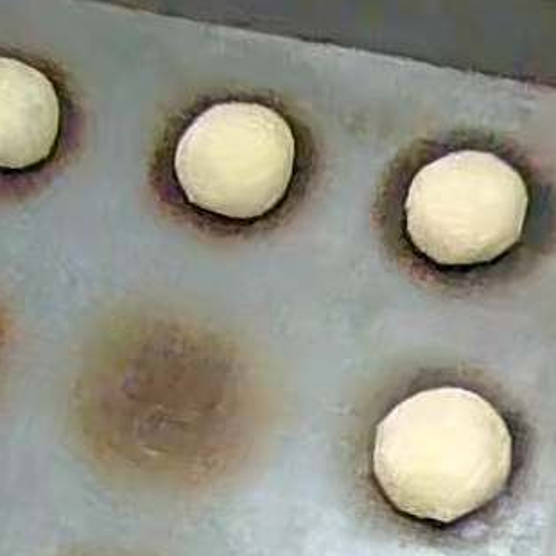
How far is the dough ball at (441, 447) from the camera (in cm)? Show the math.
Opposite edges: (371, 455), (512, 455)
Real size ≈ 6.2 cm
Size in pixels = 512 - 371 = 141 px
Focal length ≈ 1070 px
Depth = focal length * real size / size in pixels = 1070 * 6.2 / 141 = 47.0 cm
